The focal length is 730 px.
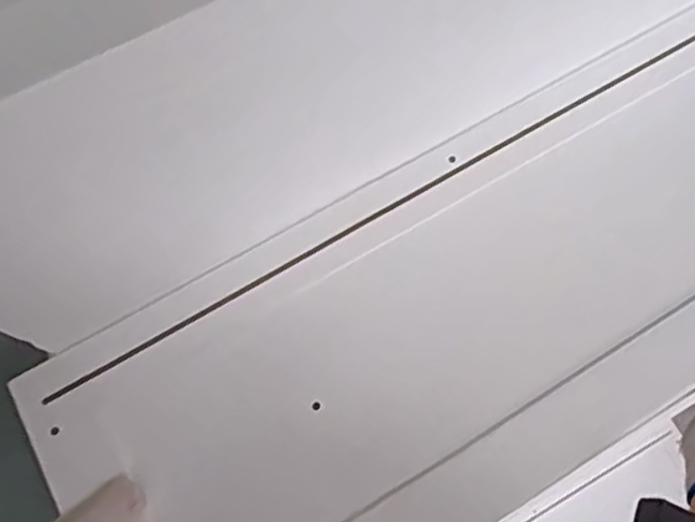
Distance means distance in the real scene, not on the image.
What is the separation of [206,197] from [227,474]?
156 millimetres

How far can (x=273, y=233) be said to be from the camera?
18.75 inches

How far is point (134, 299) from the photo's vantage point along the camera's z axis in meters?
0.468

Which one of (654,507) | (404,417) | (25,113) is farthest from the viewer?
(404,417)

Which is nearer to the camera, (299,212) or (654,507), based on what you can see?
(654,507)

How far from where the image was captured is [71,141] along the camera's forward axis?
33.5cm

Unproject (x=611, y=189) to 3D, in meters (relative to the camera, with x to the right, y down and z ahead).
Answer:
(0.176, -0.048, 0.464)

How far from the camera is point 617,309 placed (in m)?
0.430

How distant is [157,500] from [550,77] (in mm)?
356

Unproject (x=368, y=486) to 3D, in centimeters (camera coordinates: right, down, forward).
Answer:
(1.4, 12.7, 41.6)

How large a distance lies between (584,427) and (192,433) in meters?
0.225

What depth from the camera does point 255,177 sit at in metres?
0.427

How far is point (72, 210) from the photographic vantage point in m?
0.377

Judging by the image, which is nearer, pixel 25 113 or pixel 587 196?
pixel 25 113

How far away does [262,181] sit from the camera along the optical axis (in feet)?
1.420

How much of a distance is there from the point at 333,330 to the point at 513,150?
0.167 m

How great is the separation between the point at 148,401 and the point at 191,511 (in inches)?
2.71

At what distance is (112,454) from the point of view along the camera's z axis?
44.3cm

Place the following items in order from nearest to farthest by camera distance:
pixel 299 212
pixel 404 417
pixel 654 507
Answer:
1. pixel 654 507
2. pixel 404 417
3. pixel 299 212

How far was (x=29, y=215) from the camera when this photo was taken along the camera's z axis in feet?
1.195

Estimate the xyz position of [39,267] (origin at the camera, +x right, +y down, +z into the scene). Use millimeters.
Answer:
(-150, 3, 399)

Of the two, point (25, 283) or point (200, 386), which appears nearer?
point (25, 283)

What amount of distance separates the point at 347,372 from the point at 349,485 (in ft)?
0.211
